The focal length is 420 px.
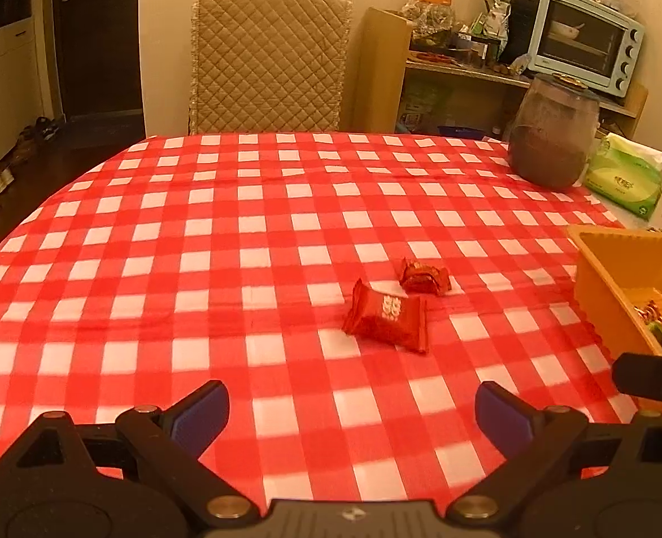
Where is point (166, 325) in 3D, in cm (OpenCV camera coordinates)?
(-12.7, 4.2, 30.6)

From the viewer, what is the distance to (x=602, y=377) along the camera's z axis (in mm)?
298

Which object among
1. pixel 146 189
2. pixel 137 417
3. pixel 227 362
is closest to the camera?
pixel 137 417

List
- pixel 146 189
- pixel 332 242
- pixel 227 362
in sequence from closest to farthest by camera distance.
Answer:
1. pixel 227 362
2. pixel 332 242
3. pixel 146 189

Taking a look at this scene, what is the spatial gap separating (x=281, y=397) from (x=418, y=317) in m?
0.123

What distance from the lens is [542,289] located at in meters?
0.378

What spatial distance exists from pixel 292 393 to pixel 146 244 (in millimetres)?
217

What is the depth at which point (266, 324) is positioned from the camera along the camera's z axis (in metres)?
0.317

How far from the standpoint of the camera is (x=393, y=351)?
0.309 m

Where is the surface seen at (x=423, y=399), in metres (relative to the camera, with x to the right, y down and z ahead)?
(0.063, 0.090, 0.277)

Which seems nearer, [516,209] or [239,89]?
[516,209]

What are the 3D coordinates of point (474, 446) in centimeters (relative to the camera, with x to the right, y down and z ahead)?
(9.4, 11.7, 25.0)

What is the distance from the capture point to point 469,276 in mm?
385

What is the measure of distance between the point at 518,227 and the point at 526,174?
0.503ft

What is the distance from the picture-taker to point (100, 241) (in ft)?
1.248

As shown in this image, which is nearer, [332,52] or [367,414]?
[367,414]

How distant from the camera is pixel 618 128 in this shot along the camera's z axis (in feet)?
3.707

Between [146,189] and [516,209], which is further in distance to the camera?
[516,209]

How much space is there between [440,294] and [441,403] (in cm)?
11.2

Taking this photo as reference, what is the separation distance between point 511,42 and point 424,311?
1182mm

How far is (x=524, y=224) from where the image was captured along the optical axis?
47.6 cm

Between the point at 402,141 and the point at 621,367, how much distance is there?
534 mm

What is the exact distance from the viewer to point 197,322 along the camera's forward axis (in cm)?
31.1
